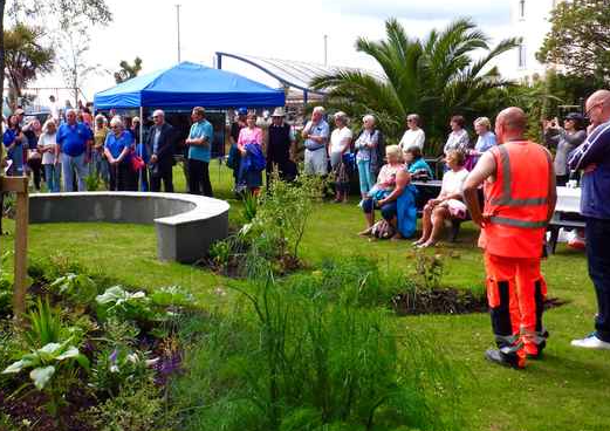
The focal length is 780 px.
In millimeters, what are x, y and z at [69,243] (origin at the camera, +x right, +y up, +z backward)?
(-3245, -380, -10584)

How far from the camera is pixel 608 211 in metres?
5.85

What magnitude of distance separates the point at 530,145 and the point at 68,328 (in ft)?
10.9

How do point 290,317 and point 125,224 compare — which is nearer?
point 290,317

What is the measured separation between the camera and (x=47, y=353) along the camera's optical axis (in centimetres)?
406

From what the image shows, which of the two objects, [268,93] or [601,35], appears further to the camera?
[601,35]

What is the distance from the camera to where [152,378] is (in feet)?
13.5

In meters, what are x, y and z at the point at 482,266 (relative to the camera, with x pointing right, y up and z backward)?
(2.08, -0.60, -9.19)

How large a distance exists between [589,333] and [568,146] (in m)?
6.60

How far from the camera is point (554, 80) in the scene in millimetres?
36483

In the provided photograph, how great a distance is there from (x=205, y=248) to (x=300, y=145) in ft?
32.8

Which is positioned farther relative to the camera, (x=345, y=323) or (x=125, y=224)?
(x=125, y=224)

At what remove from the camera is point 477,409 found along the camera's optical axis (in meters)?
4.75

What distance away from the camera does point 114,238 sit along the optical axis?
1106 cm

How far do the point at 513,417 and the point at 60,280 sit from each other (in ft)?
12.4

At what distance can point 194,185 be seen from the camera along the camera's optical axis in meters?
15.1

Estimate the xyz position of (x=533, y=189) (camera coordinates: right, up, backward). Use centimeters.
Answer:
(156, 18, -537)

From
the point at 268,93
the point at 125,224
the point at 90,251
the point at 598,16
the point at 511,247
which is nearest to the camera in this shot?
the point at 511,247

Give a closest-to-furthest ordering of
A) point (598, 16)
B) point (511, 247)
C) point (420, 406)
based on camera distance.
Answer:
point (420, 406), point (511, 247), point (598, 16)

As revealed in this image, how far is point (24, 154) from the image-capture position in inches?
654

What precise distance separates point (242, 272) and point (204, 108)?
43.1ft

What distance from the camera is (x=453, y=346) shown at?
6.02 metres

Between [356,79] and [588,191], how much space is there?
1269 centimetres
